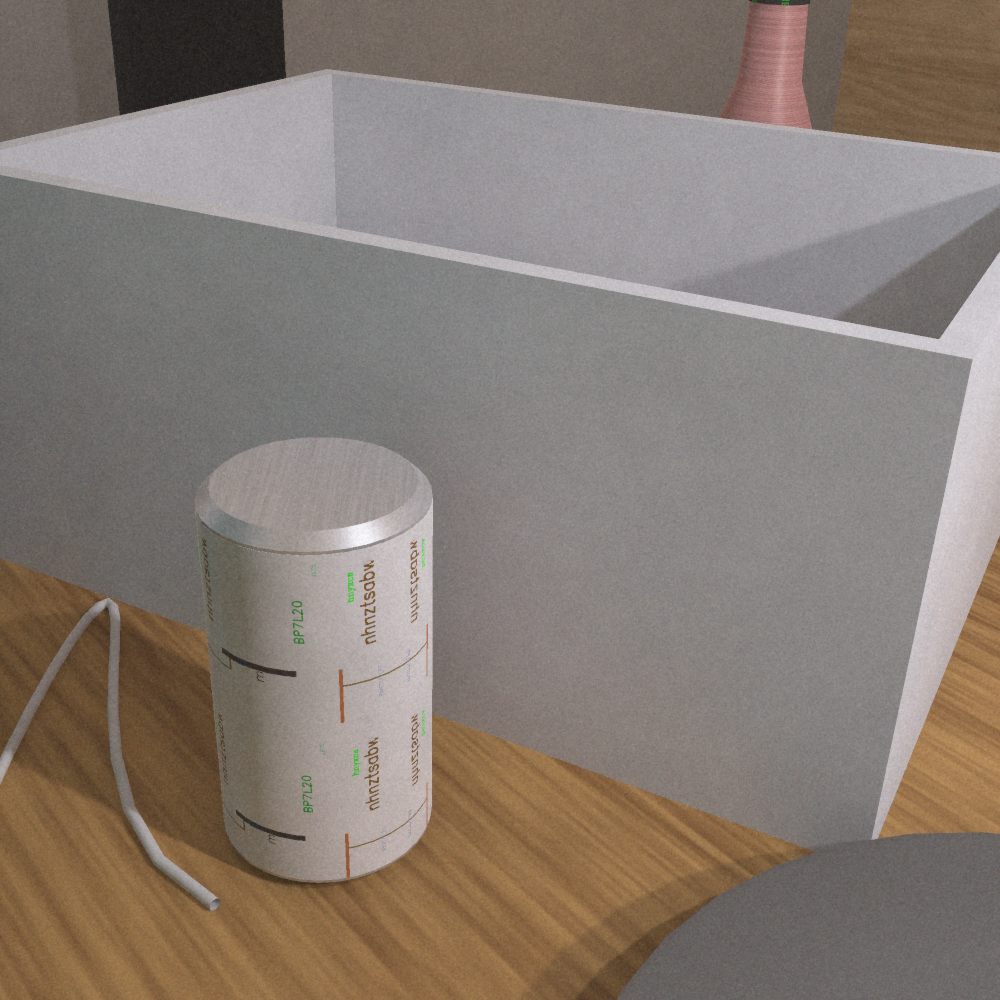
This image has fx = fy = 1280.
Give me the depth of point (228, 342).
Approximately 44 cm.
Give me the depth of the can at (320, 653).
Approximately 34 cm.
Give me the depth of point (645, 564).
Approximately 39 cm.
